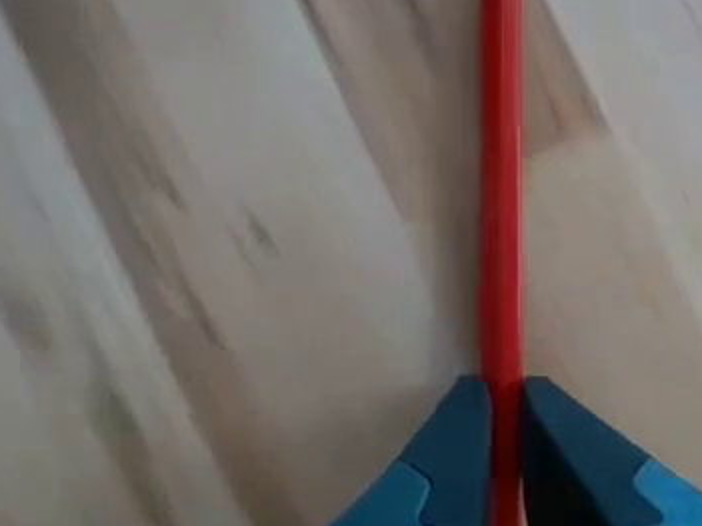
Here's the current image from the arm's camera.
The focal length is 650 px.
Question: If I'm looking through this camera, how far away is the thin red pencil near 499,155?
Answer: 104 mm

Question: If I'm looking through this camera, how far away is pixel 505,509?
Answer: 95 mm

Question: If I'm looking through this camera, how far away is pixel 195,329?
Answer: 102 mm

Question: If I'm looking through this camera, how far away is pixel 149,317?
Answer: 101 mm

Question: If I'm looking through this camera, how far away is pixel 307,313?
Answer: 103 mm

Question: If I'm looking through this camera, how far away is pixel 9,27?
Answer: 105 mm

